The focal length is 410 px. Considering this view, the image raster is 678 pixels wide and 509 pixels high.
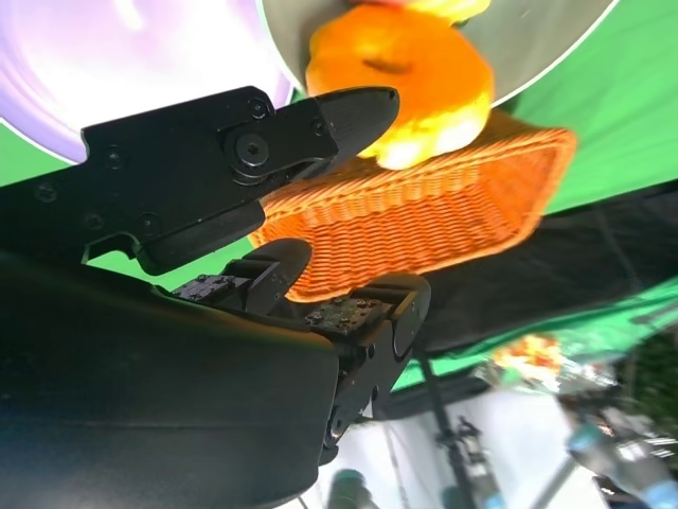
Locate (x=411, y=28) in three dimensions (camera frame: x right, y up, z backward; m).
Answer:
(0.039, 0.129, -0.235)

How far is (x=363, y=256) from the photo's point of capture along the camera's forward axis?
491 mm

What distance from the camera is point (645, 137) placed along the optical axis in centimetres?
51.0

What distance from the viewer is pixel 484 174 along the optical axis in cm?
47.4

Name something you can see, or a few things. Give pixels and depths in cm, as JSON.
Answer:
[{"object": "bread", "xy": [408, 74], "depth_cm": 22.1}]

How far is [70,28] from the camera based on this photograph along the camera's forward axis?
9.75 inches

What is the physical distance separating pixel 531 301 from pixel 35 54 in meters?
0.886

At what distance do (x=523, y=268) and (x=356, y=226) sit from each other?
56.2 centimetres

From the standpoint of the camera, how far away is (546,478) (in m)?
1.646

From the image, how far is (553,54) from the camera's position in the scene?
0.861 ft

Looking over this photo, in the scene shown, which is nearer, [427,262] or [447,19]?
[447,19]

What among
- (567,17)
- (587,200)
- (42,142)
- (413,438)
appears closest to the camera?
(567,17)

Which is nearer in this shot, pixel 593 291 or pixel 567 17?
pixel 567 17

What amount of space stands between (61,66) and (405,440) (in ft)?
5.720

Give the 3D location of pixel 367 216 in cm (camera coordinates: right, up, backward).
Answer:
(2.8, 4.4, -50.1)

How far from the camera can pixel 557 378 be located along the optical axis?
870mm

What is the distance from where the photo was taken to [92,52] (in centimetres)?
26.3

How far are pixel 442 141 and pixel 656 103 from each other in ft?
1.309
